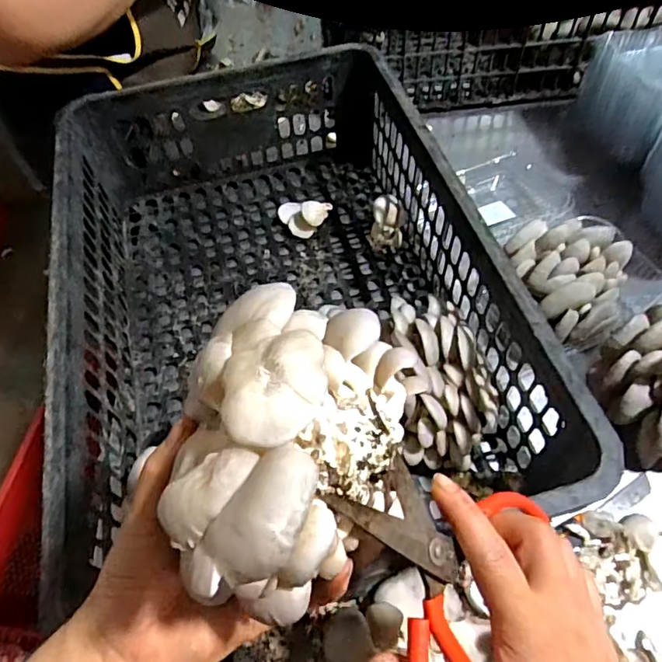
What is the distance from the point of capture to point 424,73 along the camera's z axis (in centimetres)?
82.6

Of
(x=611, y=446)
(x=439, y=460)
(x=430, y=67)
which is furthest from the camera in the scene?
(x=430, y=67)

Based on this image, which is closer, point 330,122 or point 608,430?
point 608,430

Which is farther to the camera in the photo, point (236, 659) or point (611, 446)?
point (236, 659)

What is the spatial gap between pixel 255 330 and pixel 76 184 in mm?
462

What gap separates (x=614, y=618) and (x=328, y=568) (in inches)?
13.83

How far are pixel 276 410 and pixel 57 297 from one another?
0.362 metres

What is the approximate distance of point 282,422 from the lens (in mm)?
180

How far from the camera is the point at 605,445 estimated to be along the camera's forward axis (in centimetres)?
35.8

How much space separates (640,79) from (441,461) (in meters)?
0.547

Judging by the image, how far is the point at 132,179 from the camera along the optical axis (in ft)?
2.363

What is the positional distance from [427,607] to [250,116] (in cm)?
65.0

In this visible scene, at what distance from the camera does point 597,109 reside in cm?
74.0

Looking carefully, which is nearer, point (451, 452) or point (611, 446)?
point (611, 446)

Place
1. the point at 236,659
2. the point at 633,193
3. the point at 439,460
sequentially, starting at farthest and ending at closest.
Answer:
the point at 633,193
the point at 439,460
the point at 236,659

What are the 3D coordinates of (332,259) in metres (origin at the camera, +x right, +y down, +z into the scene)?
(0.002, -0.094, 0.681)

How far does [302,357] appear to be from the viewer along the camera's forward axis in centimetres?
19.9

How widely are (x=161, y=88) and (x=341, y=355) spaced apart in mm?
553

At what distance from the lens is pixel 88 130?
0.645m

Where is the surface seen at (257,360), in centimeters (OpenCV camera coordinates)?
(-2.9, 1.2, 20.6)

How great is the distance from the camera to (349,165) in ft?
2.554

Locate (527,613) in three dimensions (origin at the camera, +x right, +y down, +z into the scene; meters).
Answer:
(0.085, 0.123, 0.226)

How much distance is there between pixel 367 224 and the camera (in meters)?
0.712
